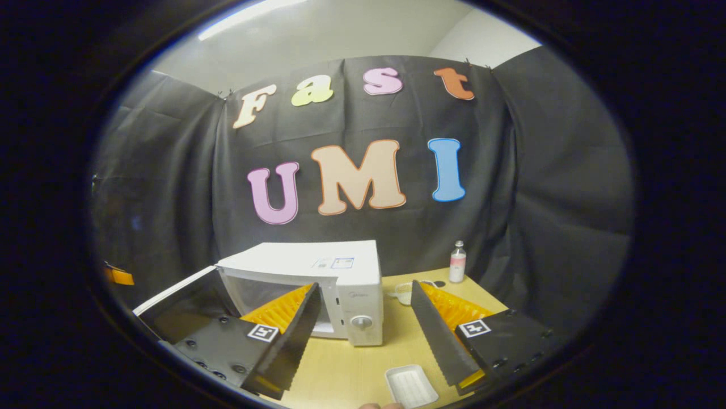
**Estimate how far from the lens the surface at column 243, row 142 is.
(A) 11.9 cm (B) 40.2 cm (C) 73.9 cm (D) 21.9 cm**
C

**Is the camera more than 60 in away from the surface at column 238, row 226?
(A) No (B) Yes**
A

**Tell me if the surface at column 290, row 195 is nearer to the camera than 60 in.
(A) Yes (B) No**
A

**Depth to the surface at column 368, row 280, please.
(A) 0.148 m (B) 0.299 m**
B

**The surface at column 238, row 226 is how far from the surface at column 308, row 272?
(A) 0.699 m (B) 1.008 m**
A

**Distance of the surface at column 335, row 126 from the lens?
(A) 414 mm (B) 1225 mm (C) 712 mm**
C

